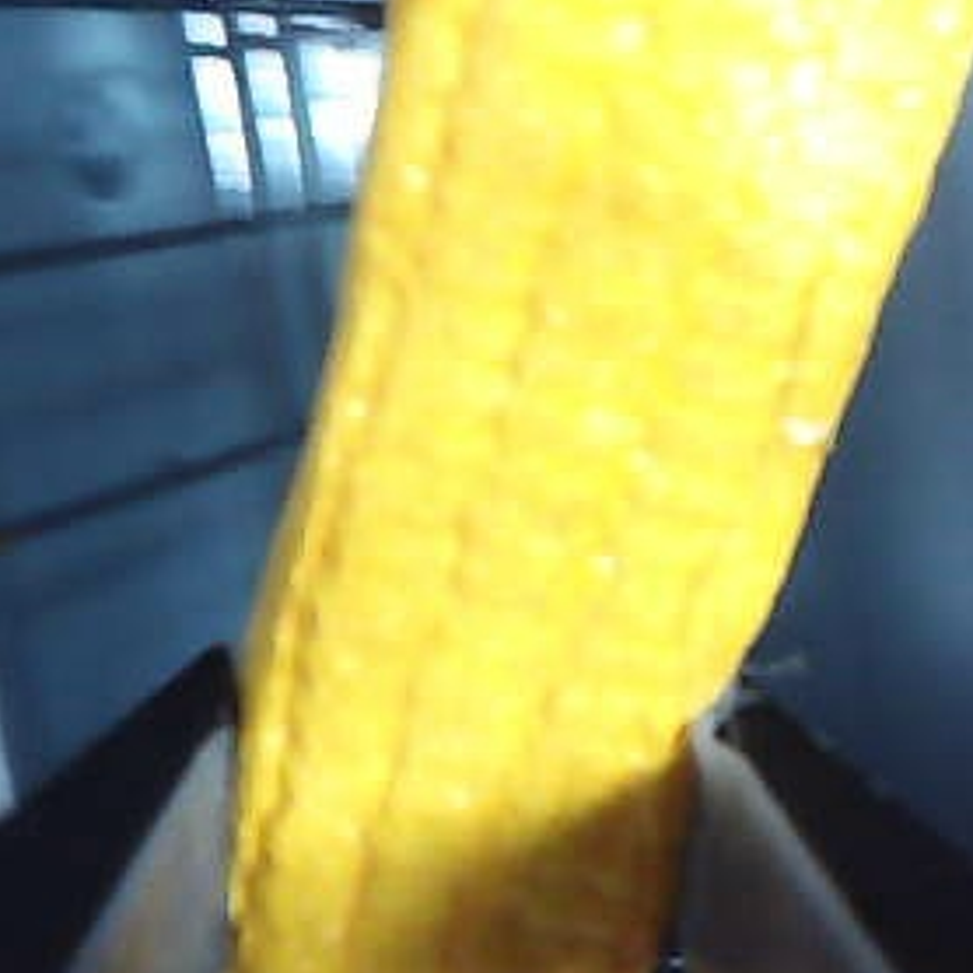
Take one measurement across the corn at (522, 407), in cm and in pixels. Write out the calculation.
Actual size ~ 3.4 cm
Endpoints: (336, 343), (806, 505)
Apparent size = sqrt((806 - 336)**2 + (505 - 343)**2) = 497 px
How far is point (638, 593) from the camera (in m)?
0.106
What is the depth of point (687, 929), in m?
0.117
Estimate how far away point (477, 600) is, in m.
0.105
